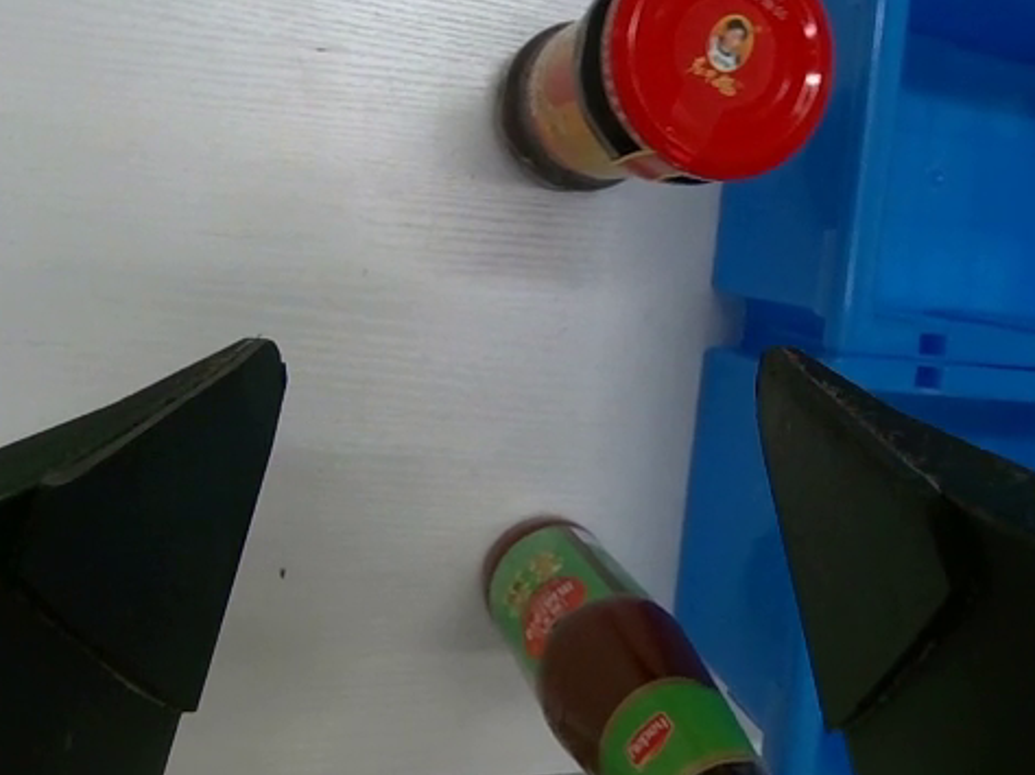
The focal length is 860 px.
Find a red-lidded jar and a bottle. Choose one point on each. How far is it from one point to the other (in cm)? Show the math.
Red-lidded jar: pixel (688, 77), depth ≈ 22.3 cm
Bottle: pixel (632, 699), depth ≈ 23.5 cm
Offset across the image ≈ 16.9 cm
Depth offset = 23.5 − 22.3 = 1.2 cm
Straight-line distance = √(offset across the image² + depth offset²) = √(16.9² + 1.2²) = 16.9 cm
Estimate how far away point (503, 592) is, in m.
0.328
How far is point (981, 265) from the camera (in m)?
0.417
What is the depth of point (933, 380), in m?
0.280
